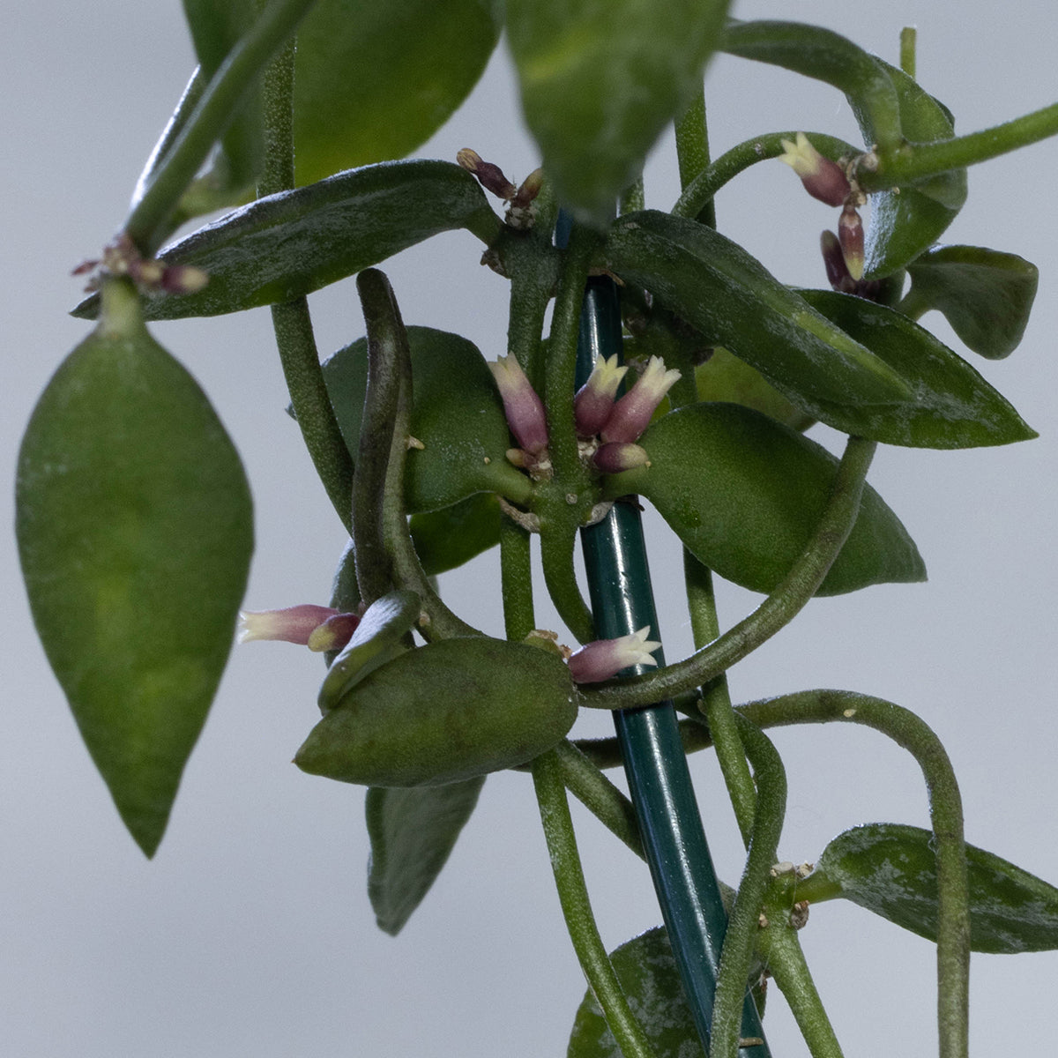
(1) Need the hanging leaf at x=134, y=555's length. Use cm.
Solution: Roughly 4.8 cm.
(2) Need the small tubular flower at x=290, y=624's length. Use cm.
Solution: Roughly 1.4 cm.
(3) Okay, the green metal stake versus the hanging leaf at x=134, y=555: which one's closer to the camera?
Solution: The hanging leaf.
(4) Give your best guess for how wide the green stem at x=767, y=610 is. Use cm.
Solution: Roughly 0.4 cm.
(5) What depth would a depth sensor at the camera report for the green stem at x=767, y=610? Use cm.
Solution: Roughly 23.7 cm.
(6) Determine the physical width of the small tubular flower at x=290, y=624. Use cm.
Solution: Roughly 0.4 cm.
